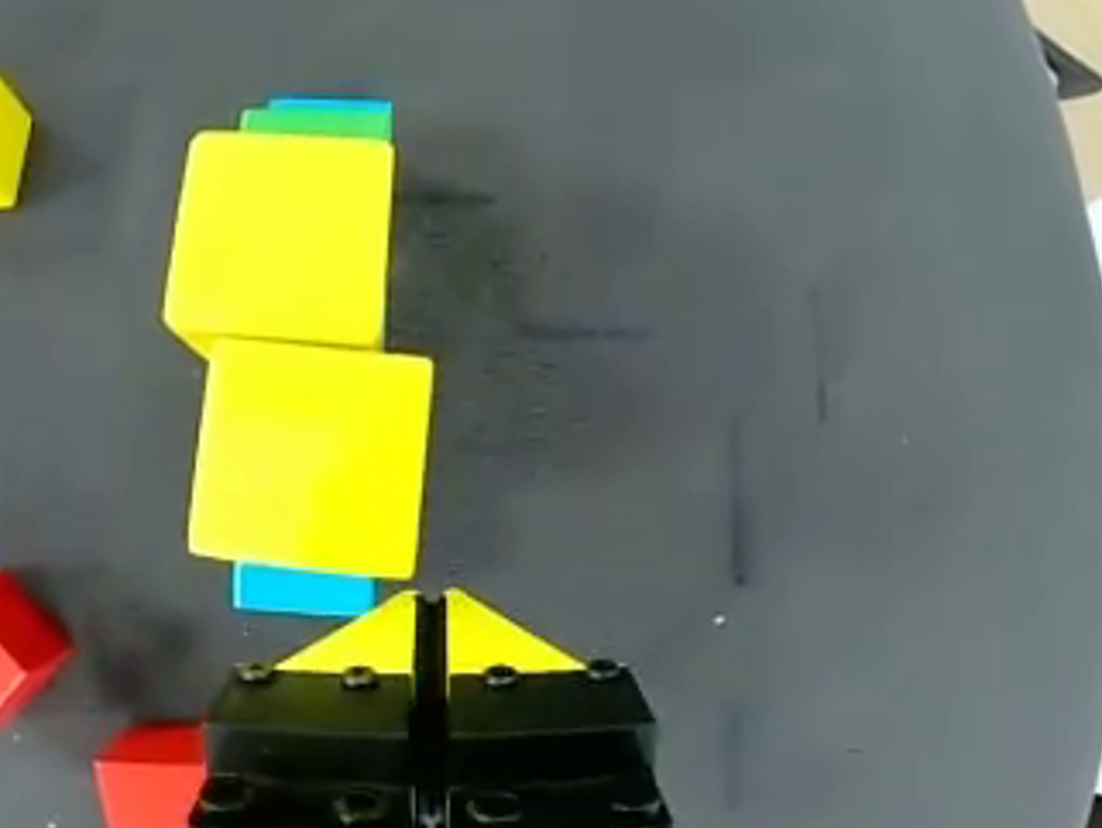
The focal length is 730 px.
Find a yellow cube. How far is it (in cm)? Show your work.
Pixel: (310, 465)
Edges: (199, 448), (425, 468)
Size in pixels = √((425 − 199)² + (468 − 448)²) = 227 px
Physical size ≈ 3.0 cm
Depth = focal length × physical size / size in pixels = 730 × 3.0 / 227 = 9.6 cm
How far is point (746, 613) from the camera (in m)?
0.178
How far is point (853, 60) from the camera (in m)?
0.225
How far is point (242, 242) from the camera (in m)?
0.096
